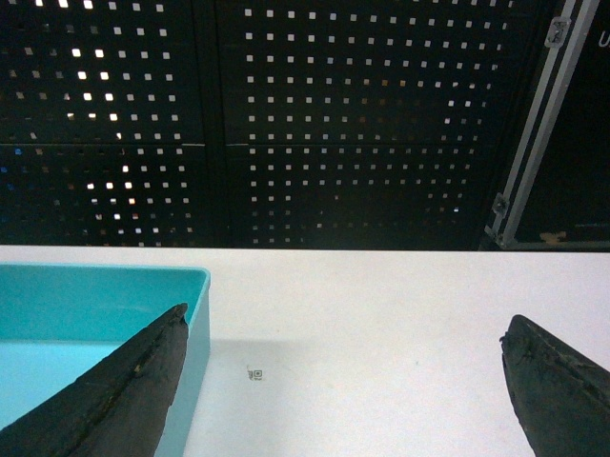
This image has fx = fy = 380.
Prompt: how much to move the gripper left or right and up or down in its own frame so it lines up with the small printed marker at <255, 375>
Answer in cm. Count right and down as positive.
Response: -6.9, 24.8

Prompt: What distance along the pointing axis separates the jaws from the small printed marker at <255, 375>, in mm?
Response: 187

